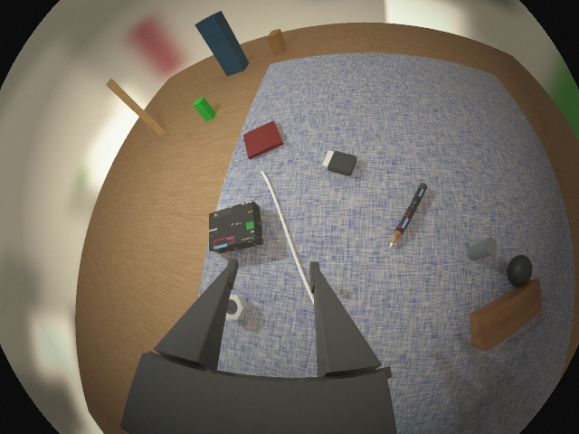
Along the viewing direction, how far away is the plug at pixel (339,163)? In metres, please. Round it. approx. 0.26 metres
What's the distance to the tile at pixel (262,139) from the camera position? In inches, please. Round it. approx. 13 inches
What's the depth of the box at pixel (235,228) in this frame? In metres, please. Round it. approx. 0.25 metres
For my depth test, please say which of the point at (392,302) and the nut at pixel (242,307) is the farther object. the nut at pixel (242,307)
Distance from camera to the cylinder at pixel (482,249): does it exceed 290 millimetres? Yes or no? no
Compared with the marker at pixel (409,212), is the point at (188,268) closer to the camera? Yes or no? no
